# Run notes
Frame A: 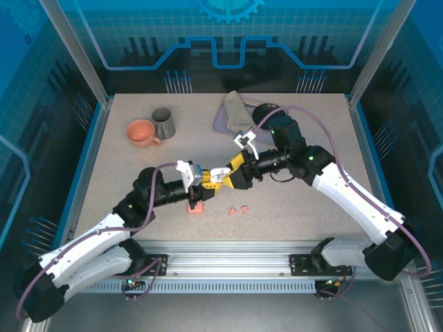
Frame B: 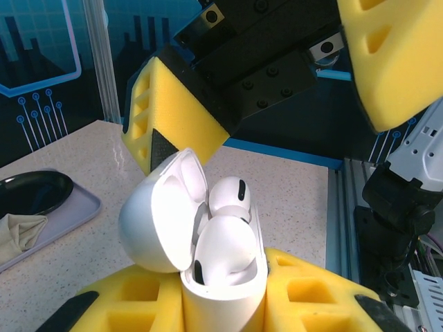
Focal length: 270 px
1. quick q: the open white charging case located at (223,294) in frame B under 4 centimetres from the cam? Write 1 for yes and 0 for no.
0
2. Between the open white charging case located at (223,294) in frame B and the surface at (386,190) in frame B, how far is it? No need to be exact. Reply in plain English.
Roughly 39 centimetres in a straight line.
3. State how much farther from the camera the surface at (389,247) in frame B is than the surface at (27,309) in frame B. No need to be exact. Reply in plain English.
It's 7 centimetres deeper.
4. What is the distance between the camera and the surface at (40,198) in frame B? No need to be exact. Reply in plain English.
Estimated at 50 centimetres.
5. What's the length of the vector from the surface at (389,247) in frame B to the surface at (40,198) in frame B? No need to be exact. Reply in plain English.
The distance is about 60 centimetres.
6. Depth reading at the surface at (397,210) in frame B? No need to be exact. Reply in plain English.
36 centimetres.
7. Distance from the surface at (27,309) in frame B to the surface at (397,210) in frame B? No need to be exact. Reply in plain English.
About 50 centimetres apart.
